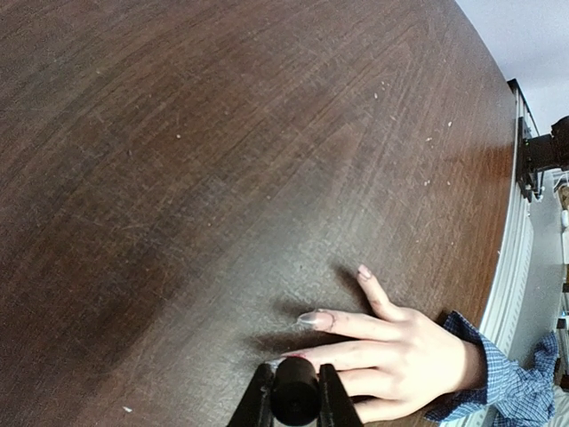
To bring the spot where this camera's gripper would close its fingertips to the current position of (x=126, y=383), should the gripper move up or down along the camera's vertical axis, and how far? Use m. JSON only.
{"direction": "down", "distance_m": 0.029}

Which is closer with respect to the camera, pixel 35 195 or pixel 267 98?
pixel 35 195

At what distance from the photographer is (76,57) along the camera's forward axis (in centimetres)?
12.0

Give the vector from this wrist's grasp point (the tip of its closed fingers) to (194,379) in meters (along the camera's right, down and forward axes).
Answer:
(-0.053, 0.031, 0.046)

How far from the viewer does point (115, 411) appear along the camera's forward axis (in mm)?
115

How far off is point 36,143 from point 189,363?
140mm

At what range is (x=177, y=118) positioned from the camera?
0.491 ft

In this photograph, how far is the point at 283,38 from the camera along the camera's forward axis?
192 millimetres

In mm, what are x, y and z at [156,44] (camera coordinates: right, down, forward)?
(-81, -106, 145)

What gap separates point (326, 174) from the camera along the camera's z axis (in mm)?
197

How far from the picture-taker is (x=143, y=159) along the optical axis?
139mm

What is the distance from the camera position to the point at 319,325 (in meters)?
0.152

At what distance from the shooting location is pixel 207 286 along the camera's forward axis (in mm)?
150

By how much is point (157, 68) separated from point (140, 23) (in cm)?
3.8

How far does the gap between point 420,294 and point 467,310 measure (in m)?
0.097

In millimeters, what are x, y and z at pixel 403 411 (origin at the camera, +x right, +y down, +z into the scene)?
(82, 140, 182)

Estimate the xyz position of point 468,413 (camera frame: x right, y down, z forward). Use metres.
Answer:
(0.168, 0.182, 0.212)

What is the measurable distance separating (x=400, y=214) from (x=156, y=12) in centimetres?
23.3

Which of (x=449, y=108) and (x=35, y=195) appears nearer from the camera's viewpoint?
(x=35, y=195)

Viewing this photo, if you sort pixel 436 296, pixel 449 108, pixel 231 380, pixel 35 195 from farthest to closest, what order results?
1. pixel 449 108
2. pixel 436 296
3. pixel 231 380
4. pixel 35 195

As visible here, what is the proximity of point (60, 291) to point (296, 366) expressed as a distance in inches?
4.52

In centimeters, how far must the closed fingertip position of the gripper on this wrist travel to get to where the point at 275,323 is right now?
7.5

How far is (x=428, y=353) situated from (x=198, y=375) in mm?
159

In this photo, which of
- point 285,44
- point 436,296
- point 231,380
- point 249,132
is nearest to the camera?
point 231,380

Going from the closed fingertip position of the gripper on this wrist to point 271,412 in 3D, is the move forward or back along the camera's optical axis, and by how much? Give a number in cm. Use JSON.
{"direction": "back", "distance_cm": 2.9}

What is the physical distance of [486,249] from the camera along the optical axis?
0.315 m

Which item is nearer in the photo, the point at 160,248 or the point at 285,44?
the point at 160,248
